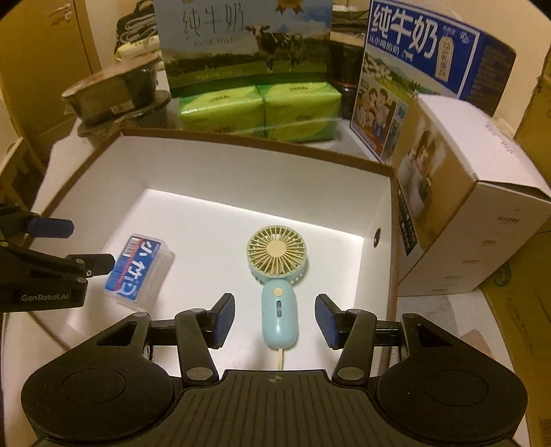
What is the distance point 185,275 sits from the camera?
0.948 feet

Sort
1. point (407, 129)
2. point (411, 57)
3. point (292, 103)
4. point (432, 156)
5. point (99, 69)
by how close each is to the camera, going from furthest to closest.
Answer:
point (99, 69) → point (292, 103) → point (411, 57) → point (407, 129) → point (432, 156)

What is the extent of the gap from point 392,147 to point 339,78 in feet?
0.585

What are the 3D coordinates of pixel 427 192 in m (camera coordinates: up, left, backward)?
(0.039, -0.129, -0.189)

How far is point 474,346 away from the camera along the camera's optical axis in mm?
226

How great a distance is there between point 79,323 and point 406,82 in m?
0.541

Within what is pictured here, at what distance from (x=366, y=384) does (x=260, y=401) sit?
27mm

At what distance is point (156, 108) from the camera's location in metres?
0.391

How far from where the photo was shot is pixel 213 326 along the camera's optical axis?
0.310ft

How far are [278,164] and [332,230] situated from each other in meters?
0.114

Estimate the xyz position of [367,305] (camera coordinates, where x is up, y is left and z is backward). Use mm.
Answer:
(-60, -83, -215)

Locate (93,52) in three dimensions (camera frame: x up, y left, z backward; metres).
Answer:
(1.110, 1.078, -0.931)

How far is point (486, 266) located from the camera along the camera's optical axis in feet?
0.692

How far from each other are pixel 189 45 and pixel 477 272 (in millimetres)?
492

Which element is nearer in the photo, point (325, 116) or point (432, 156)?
point (432, 156)

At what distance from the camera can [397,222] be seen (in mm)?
194

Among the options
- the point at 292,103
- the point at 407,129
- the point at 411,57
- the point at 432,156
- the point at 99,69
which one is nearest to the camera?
the point at 432,156

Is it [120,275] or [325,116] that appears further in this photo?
[325,116]

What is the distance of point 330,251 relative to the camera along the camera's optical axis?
30.5cm

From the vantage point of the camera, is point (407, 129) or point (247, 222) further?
point (247, 222)

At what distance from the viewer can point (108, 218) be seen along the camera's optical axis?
30.5 centimetres

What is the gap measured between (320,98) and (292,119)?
59 millimetres

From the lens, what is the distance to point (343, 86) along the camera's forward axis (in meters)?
0.419
